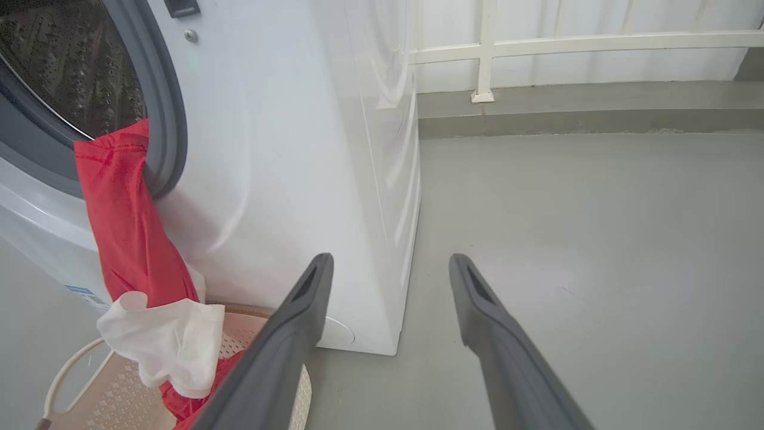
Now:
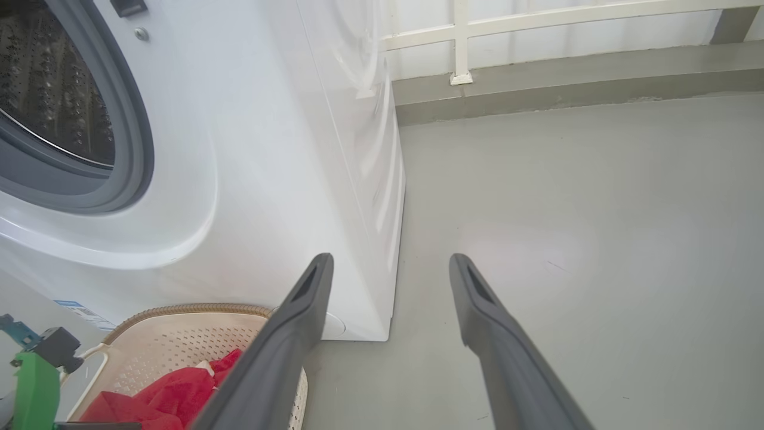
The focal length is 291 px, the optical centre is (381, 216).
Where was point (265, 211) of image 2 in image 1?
[291, 215]
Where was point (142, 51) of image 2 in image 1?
[190, 51]
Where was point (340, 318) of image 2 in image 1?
[350, 328]
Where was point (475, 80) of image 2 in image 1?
[496, 100]
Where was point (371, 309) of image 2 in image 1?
[383, 322]
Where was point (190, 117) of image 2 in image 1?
[228, 118]
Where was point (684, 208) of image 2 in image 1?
[703, 244]
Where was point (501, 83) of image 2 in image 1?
[522, 105]
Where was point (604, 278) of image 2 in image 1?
[620, 309]
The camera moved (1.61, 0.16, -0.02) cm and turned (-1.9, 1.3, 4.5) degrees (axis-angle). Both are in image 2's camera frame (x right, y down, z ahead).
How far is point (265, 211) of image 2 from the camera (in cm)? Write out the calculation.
In image 1: (291, 215)
Lens distortion: small
With the camera's turn undone = (291, 215) rotated by (1.9, -1.3, -4.5) degrees = (284, 213)
Parallax in x = 284 - 265 = 19 px
Pixels from centre = 284 - 381 = -97 px
Depth = (focal length · move right - pixels from centre · move ahead) / parallax = (291 · 1.61 - (-97) · (-0.02)) / 19 = (468.51 - 1.94) / 19 = 466.57 / 19 = 24.6 cm
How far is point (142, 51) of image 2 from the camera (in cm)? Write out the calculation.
In image 1: (190, 51)
Lens distortion: too large to triangulate
Estimated depth ≈ 18.9 cm
